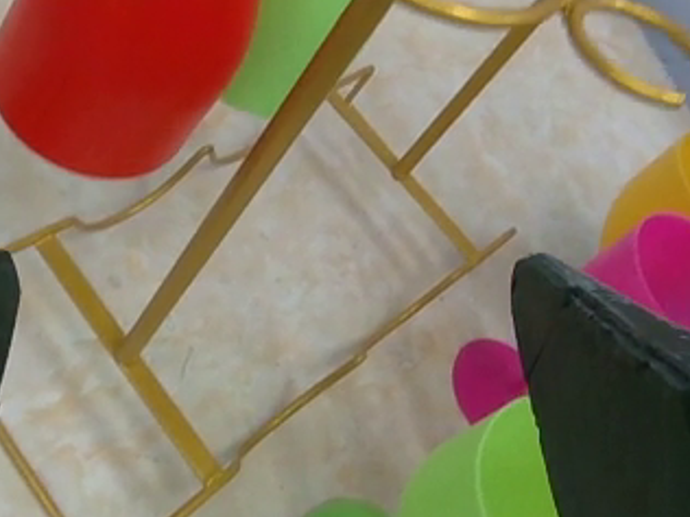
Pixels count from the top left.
the spot at x=337, y=62 distance to camera: 0.239 meters
more remote of the spot at x=116, y=147 and the spot at x=210, y=291: the spot at x=210, y=291
the spot at x=125, y=219 vs the spot at x=330, y=182 farther: the spot at x=330, y=182
